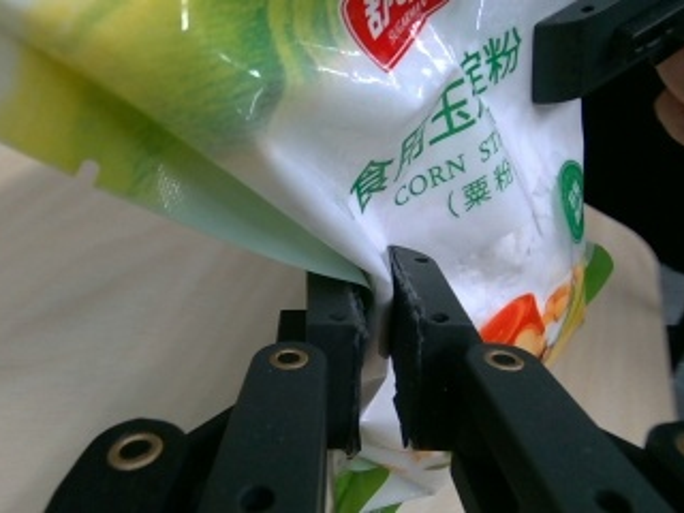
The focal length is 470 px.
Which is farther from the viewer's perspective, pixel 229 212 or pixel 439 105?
pixel 439 105

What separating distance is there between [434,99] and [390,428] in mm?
74

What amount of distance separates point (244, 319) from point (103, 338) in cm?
5.1

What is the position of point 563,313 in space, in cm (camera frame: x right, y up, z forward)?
(6.1, -1.6, 12.9)

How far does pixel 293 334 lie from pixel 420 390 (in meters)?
0.024

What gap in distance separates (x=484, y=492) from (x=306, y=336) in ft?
0.118

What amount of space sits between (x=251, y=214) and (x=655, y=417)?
0.768 feet

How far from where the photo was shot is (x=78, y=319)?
0.160m

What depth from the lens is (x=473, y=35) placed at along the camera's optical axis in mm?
108

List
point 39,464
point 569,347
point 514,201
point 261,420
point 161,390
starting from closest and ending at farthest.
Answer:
point 261,420
point 514,201
point 39,464
point 161,390
point 569,347

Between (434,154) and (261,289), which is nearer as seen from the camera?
(434,154)

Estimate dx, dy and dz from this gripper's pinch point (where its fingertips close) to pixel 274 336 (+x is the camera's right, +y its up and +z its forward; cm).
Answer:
(-3.3, -2.4, 6.8)

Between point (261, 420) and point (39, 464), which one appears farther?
point (39, 464)

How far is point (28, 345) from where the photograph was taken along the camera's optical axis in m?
0.149

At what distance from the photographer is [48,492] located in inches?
5.00

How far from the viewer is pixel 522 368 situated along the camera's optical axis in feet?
0.224

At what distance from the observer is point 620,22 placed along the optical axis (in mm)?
117

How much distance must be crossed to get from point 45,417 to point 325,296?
0.111 meters

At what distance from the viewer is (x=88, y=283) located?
0.170 metres

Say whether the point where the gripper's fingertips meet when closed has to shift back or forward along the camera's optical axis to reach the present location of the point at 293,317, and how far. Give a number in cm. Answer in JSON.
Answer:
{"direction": "back", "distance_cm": 2.5}

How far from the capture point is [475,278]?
111 millimetres

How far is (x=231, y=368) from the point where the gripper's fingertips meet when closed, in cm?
7.9

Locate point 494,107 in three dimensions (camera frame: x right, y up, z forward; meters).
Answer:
(0.035, 0.034, 0.108)

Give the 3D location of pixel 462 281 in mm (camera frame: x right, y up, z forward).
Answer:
(28, -6, 109)

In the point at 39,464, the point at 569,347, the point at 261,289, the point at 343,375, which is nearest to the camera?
the point at 343,375

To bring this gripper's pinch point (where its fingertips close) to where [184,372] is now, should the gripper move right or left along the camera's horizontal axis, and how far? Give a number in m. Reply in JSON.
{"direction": "left", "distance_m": 0.061}

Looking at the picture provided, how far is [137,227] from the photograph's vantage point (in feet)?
0.632
